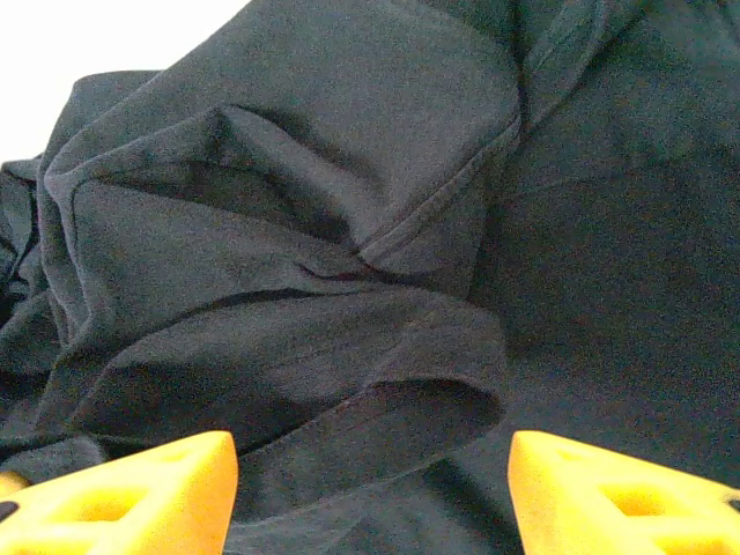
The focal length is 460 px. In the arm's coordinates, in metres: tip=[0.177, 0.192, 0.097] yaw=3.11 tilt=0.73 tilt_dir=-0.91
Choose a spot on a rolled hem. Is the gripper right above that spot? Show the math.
Rolled hem: at (380, 393)
Going straight down, the gripper lands at: (432, 424)
Gap right in the image: about -0.012 m
Gap up in the image: about 0.009 m
Image right, in the arm's axes = (cos(yaw), sin(yaw)) = (cos(3.11), sin(3.11)) = (-1.000, 0.032)
Image up, in the arm's axes = (-sin(yaw), cos(yaw)) = (-0.032, -1.000)
Move = gap right * image right + gap up * image up = -0.012 * (-1.000, 0.032) + 0.009 * (-0.032, -1.000) = (0.012, -0.009) m
Goal = tip + move = (0.177, 0.192) + (0.012, -0.009) = (0.189, 0.183) m
Length of the move = sqrt(0.012^2 + (-0.009)^2) = 0.015 m
Lined up (within 0.02 m)? 0.015 < 0.02, so yes
